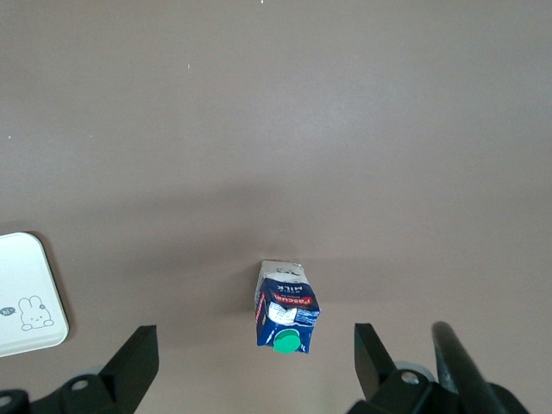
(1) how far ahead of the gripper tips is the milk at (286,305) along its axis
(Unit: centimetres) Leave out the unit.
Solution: 25
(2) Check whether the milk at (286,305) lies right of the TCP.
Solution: Yes
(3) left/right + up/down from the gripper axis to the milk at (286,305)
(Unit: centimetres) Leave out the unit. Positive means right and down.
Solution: (2, 9)
